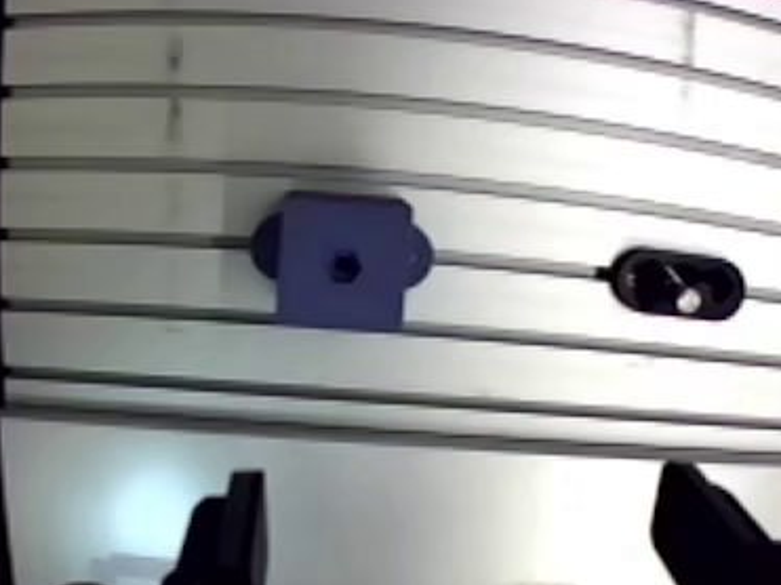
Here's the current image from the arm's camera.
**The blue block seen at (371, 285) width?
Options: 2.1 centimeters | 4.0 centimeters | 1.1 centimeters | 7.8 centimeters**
7.8 centimeters

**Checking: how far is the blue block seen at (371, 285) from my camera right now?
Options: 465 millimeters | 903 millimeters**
465 millimeters

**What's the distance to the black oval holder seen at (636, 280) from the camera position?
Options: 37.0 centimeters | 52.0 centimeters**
52.0 centimeters

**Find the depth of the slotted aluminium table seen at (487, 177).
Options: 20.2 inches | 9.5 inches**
20.2 inches

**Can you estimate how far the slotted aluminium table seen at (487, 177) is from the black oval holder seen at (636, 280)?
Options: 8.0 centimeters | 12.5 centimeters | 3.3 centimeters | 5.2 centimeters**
12.5 centimeters

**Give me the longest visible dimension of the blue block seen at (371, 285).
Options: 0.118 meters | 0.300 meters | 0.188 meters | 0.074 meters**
0.118 meters

